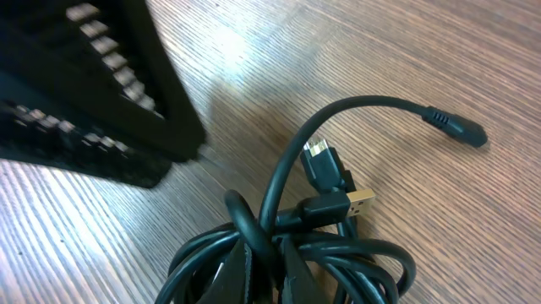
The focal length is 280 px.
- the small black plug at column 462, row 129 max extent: 41 millimetres.
